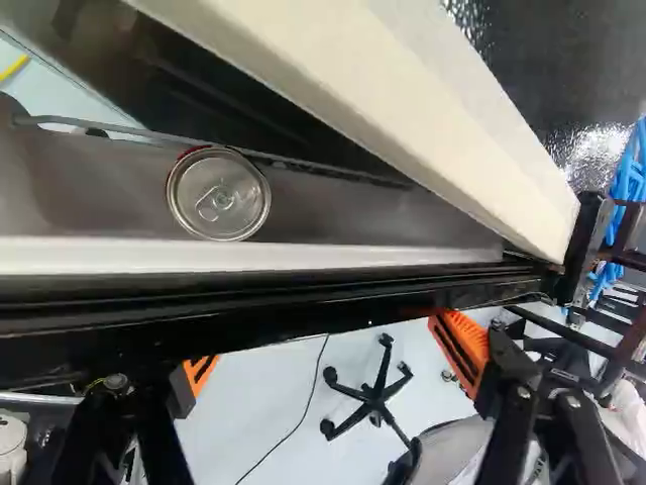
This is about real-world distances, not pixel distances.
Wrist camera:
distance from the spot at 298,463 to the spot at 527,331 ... 232 centimeters
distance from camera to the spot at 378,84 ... 10 centimeters
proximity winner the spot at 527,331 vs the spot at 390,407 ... The spot at 390,407
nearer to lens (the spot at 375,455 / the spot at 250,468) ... The spot at 250,468
